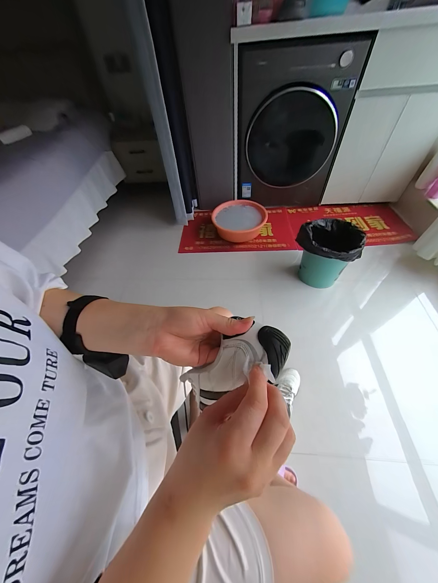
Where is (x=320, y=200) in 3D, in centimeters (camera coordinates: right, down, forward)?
(80.4, -72.2, 165.6)

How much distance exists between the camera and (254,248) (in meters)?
1.436

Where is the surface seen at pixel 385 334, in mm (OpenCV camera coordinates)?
(1560, 403, 1972)

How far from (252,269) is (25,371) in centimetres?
123.0

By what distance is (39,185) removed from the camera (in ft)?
4.498

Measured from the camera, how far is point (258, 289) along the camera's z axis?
132.4cm

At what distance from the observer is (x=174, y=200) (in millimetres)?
1469

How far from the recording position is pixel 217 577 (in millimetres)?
289

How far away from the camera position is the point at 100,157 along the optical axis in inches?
58.92

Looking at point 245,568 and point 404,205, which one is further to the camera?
point 404,205

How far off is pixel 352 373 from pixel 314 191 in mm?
1869

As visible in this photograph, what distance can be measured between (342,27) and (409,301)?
180.8 centimetres

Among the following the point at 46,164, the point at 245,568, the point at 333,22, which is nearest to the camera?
the point at 245,568

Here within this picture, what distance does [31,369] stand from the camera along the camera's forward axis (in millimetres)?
201

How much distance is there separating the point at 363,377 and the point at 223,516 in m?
2.415

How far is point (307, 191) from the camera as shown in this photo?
162.8 cm

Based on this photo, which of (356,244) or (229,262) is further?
(229,262)

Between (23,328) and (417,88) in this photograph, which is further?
(417,88)

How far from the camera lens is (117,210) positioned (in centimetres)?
159.3

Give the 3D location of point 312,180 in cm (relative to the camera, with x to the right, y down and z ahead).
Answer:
(70.3, -83.2, 157.3)

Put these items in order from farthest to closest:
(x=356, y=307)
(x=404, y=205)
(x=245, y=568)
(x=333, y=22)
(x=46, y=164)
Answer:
(x=356, y=307) → (x=404, y=205) → (x=46, y=164) → (x=333, y=22) → (x=245, y=568)

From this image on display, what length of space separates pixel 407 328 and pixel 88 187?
2.775 m

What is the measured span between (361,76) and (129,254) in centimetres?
172.4
